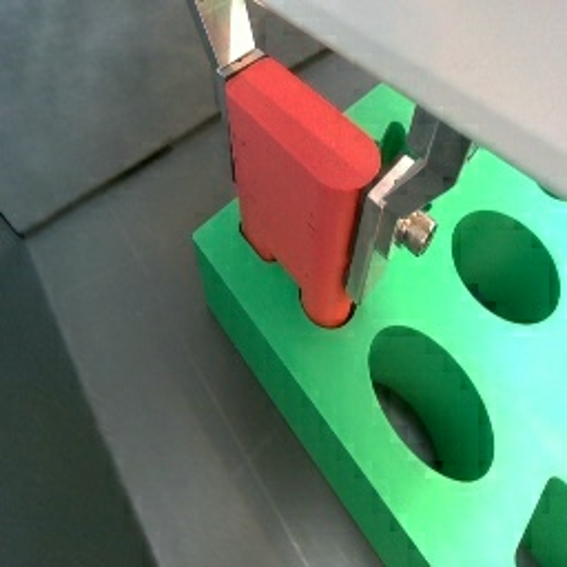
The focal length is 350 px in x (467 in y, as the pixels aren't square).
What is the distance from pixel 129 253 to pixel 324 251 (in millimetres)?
152

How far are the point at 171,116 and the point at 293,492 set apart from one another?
0.214 meters

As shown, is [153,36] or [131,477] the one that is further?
[153,36]

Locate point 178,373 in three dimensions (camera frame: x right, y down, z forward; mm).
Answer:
(-55, 37, 194)

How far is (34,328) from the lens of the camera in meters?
0.181

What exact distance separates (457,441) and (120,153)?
0.248 metres

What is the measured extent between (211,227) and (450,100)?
0.130 meters

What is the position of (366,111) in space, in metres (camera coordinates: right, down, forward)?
(0.058, -0.084, 0.223)

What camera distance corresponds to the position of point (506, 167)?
201 mm

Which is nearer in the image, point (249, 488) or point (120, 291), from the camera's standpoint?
point (249, 488)

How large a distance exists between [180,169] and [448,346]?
20.2 cm

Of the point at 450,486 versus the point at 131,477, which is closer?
the point at 450,486

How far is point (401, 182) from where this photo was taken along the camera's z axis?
0.100 m

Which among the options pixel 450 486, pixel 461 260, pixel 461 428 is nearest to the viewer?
pixel 450 486

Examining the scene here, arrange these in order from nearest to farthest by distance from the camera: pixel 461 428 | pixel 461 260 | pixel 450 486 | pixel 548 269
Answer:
1. pixel 450 486
2. pixel 461 428
3. pixel 548 269
4. pixel 461 260

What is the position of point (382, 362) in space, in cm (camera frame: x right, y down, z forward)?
(5.4, 2.9, 17.7)

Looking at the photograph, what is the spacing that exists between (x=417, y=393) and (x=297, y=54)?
241 mm

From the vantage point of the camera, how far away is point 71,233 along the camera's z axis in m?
0.231

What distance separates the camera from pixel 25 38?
21.2cm

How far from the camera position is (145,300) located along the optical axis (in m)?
0.212

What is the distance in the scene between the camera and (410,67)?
6.7cm

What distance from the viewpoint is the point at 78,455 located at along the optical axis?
157 mm

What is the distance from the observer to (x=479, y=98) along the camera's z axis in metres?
0.061
